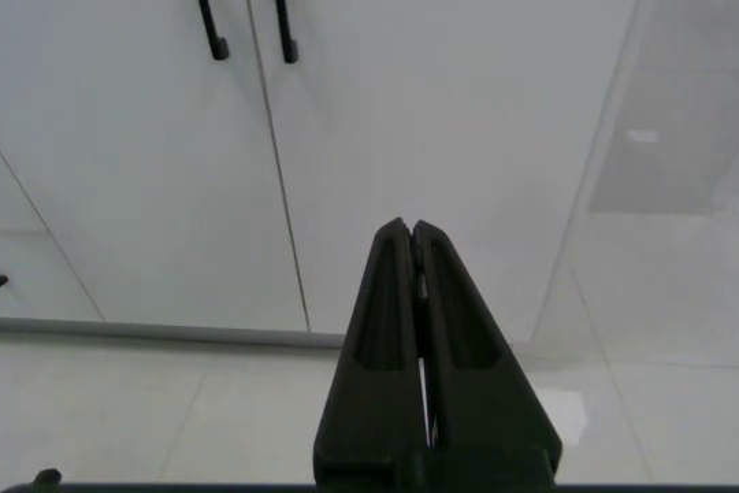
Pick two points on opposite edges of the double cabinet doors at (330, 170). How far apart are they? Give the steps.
Physical size ≈ 76.1 cm
Endpoints: (14, 170), (583, 170)
Size in the image = 583 - 14 = 569 px
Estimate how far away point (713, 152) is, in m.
1.174
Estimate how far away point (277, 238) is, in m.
0.653
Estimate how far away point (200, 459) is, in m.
0.724
